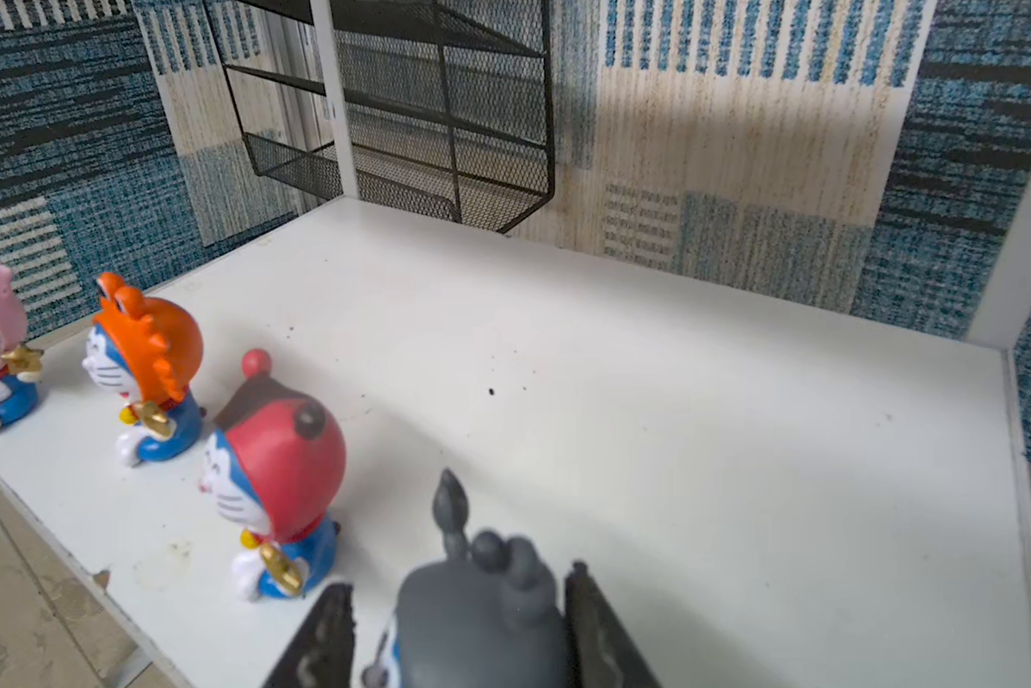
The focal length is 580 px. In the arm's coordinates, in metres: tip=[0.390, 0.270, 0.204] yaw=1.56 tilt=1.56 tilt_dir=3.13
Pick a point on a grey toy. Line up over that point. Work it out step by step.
Grey toy: at (473, 656)
Going straight down, the gripper lands at: (453, 621)
Gap right in the picture: about 0.003 m
Gap up in the picture: about -0.015 m
Picture right, in the arm's axes = (cos(yaw), sin(yaw)) = (cos(1.56), sin(1.56)) = (0.011, 1.000)
Picture up, in the arm's axes = (-sin(yaw), cos(yaw)) = (-1.000, 0.011)
Move = gap right * picture right + gap up * picture up = 0.003 * (0.011, 1.000) + (-0.015) * (-1.000, 0.011) = (0.015, 0.003) m
Goal = tip + move = (0.390, 0.270) + (0.015, 0.003) = (0.405, 0.273) m
Length of the move = sqrt(0.015^2 + 0.003^2) = 0.015 m
Lined up before moving (within 0.02 m)? 0.015 < 0.02, so yes
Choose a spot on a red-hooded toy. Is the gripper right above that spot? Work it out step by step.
Red-hooded toy: at (283, 468)
Going straight down, the gripper lands at: (453, 621)
Gap right in the picture: about -0.031 m
Gap up in the picture: about 0.022 m
Picture right, in the arm's axes = (cos(yaw), sin(yaw)) = (cos(1.56), sin(1.56)) = (0.011, 1.000)
Picture up, in the arm's axes = (-sin(yaw), cos(yaw)) = (-1.000, 0.011)
Move = gap right * picture right + gap up * picture up = -0.031 * (0.011, 1.000) + 0.022 * (-1.000, 0.011) = (-0.022, -0.031) m
Goal = tip + move = (0.390, 0.270) + (-0.022, -0.031) = (0.368, 0.239) m
Length of the move = sqrt((-0.022)^2 + (-0.031)^2) = 0.038 m
Lined up (within 0.02 m)? 0.038 >= 0.02, so no
